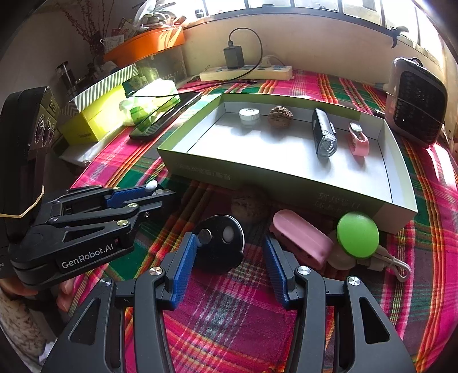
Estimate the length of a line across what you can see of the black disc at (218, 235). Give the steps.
Actual size ≈ 4.0 cm
Opposite edges: (218, 214), (220, 273)
Size in the image = √((220 - 218)² + (273 - 214)²) = 59 px
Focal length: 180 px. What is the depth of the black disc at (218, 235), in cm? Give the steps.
Distance = focal length · actual size / size in the image = 180 · 4.0 / 59 = 12.2 cm
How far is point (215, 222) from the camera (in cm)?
11.8
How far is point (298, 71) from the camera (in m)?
0.398
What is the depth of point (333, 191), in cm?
10.5
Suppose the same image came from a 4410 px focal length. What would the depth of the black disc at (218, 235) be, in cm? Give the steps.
Distance = focal length · actual size / size in the image = 4410 · 4.0 / 59 = 299.0 cm
